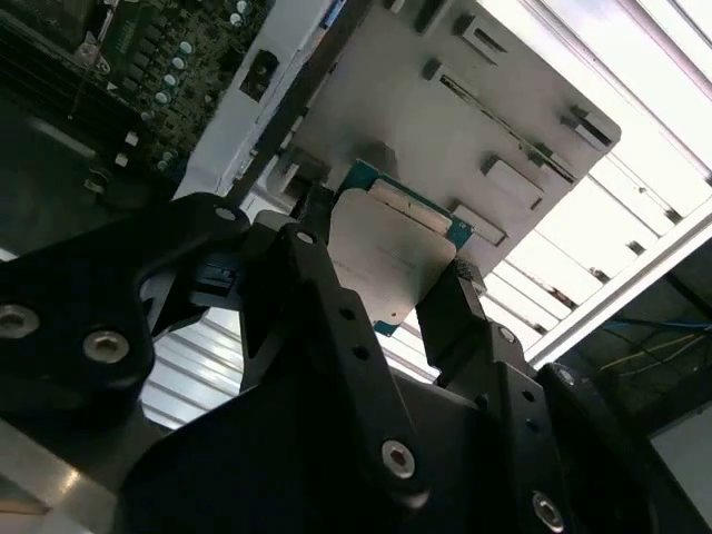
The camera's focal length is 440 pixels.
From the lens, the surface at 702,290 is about 1317 millimeters away.
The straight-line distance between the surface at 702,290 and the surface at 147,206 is 1563 millimeters.
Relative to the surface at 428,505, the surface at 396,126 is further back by 280 millimeters.
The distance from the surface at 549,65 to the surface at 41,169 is 377 millimeters.
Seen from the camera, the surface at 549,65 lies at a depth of 323 millimeters.
